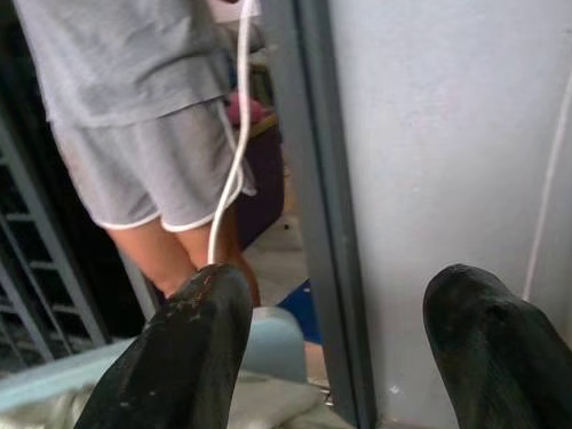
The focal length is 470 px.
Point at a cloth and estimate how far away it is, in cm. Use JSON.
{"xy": [127, 53], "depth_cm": 75.1}
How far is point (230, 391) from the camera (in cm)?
8.4
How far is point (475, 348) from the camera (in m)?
0.08
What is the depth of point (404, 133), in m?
0.69
